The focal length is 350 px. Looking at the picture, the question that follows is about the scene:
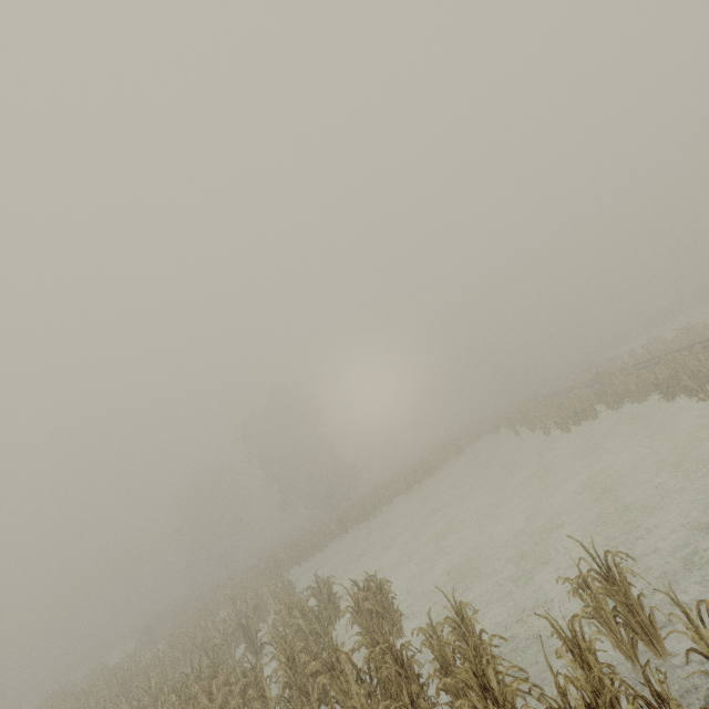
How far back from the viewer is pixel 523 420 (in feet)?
88.4

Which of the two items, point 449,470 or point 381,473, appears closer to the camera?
point 449,470

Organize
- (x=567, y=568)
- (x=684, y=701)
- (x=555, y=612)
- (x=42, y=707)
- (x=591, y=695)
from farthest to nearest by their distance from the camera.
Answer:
(x=42, y=707)
(x=567, y=568)
(x=555, y=612)
(x=684, y=701)
(x=591, y=695)

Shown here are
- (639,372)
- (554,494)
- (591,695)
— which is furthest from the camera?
(639,372)

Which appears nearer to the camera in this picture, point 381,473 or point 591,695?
point 591,695

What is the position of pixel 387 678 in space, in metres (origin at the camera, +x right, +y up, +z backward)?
(0.61, -6.09, -6.66)

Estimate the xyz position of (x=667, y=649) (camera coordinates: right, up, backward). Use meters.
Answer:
(4.68, -4.41, -5.30)

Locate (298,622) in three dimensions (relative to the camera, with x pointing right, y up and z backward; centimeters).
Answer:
(-174, -834, -1105)

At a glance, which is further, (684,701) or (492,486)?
(492,486)

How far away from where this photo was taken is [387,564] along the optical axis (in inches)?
666

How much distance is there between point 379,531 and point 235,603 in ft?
32.3

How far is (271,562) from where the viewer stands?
96.2ft

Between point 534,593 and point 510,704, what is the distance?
550cm

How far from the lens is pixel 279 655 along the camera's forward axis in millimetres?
8367

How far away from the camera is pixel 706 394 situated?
13211 millimetres

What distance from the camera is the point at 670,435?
1305 centimetres

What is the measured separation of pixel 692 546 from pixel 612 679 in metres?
4.81

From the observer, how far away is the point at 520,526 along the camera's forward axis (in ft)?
41.8

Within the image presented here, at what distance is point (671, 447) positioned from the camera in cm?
1212
